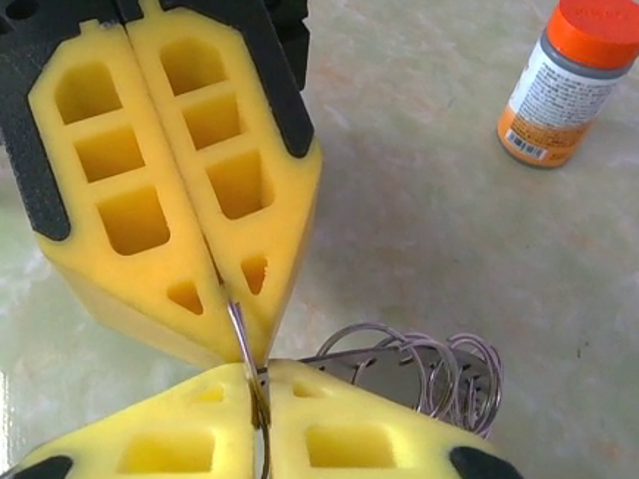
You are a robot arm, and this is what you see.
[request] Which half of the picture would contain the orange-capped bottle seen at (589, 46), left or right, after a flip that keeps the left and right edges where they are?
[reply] right
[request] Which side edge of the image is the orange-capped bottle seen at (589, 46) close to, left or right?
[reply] right
